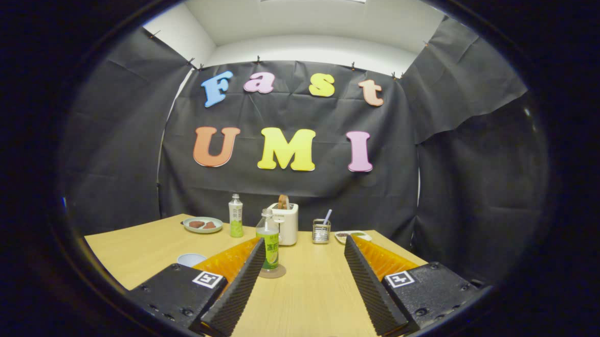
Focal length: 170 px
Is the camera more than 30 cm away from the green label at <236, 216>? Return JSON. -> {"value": true}
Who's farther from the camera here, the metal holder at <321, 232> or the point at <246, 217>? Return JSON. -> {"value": "point at <246, 217>"}
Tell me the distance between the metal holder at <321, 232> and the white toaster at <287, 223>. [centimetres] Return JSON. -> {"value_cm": 17.0}
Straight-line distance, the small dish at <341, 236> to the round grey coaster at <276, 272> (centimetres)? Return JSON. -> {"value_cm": 39.7}
